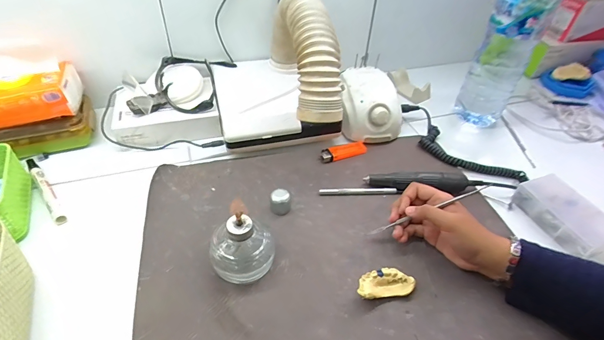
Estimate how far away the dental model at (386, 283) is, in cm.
39.5
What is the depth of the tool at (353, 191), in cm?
50.7
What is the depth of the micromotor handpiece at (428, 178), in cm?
51.4
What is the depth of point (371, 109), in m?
0.575
